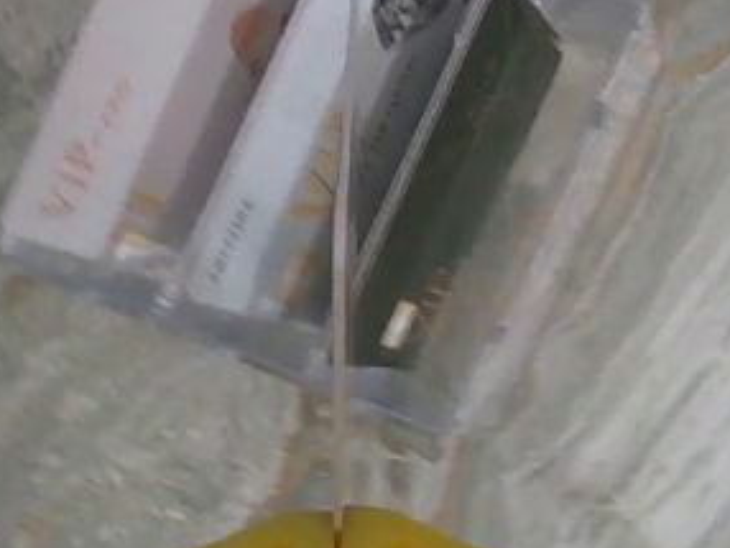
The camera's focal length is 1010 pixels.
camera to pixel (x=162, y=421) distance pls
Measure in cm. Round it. 26 cm
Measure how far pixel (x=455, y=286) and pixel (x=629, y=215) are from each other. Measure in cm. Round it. 5 cm
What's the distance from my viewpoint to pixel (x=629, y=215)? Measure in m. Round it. 0.26 m
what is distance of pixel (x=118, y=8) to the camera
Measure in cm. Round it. 19 cm
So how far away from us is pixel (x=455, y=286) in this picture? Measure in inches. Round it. 10 in
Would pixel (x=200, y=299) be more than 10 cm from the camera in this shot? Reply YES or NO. YES
